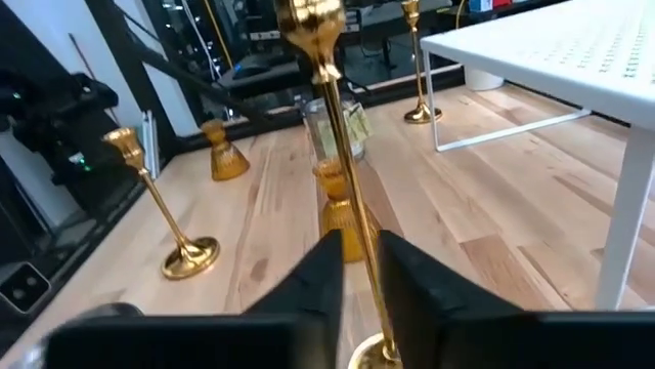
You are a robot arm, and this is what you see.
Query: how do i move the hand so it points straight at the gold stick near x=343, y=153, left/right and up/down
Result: left 6 mm, then up 20 mm
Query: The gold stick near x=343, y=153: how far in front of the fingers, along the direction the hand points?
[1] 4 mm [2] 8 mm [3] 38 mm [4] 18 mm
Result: 3
